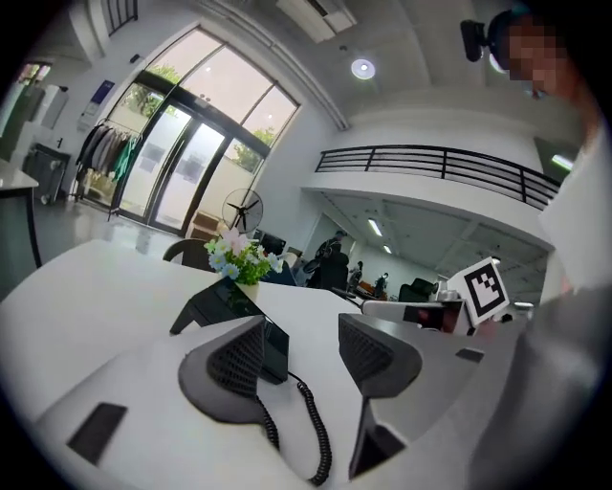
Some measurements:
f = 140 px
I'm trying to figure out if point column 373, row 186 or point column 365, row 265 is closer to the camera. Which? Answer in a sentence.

In the comparison between point column 373, row 186 and point column 365, row 265, the closer to the camera is point column 373, row 186.

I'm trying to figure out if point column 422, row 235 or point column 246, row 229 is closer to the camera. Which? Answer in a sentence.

In the comparison between point column 422, row 235 and point column 246, row 229, the closer to the camera is point column 246, row 229.

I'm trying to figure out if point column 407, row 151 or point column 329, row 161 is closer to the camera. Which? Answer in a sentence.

In the comparison between point column 407, row 151 and point column 329, row 161, the closer to the camera is point column 407, row 151.

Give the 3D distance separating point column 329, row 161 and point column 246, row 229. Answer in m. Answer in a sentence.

Point column 246, row 229 lies at a distance from point column 329, row 161 of about 2.82 meters.

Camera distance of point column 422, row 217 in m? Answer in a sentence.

Point column 422, row 217 has a depth from the camera of 2.55 meters.

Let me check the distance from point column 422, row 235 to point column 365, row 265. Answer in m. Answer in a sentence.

The straight-line distance between point column 422, row 235 and point column 365, row 265 is 3.22 meters.

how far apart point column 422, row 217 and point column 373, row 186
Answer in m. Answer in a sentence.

Going straight from point column 422, row 217 to point column 373, row 186 covers 1.36 meters.

